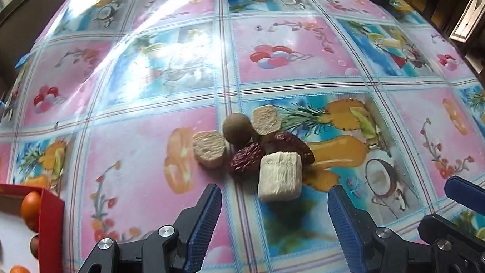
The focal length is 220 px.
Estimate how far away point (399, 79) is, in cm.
22.4
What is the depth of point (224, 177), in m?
0.150
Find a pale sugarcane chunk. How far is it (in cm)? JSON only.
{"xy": [281, 172], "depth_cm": 13.0}
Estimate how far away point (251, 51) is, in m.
0.220
